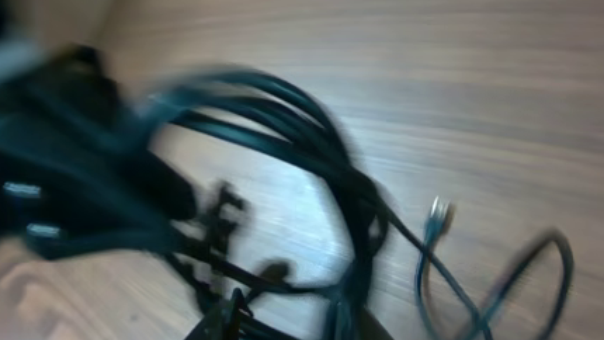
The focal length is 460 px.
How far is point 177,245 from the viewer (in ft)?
0.52

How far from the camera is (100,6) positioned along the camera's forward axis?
93.8 centimetres

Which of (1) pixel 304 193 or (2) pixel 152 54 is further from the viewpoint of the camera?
(2) pixel 152 54

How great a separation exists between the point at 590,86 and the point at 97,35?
0.90 metres

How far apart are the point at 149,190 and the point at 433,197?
0.33 metres

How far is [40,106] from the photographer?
0.17m

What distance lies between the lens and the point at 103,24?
949 mm

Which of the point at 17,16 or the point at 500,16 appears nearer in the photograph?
the point at 17,16

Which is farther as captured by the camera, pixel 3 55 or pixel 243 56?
pixel 243 56

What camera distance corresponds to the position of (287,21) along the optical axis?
2.078ft

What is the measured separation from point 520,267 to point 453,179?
97 millimetres

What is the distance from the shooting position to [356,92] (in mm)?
526

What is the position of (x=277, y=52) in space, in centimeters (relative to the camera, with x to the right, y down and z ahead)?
(-3.4, -16.1, 62.1)

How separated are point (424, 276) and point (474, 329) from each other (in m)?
0.06

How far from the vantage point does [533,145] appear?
402 mm

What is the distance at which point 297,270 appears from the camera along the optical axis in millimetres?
483

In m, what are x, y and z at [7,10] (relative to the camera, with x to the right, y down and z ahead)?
(-0.105, -0.057, 0.157)

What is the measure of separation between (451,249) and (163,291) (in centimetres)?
36.0

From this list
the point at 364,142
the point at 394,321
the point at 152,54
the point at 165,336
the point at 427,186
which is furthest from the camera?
the point at 152,54

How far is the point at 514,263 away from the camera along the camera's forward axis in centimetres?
37.7

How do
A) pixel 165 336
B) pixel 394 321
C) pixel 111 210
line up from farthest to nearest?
pixel 165 336 → pixel 394 321 → pixel 111 210

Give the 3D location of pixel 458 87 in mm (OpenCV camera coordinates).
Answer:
(158, -83, 459)

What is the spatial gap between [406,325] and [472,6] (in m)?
0.33
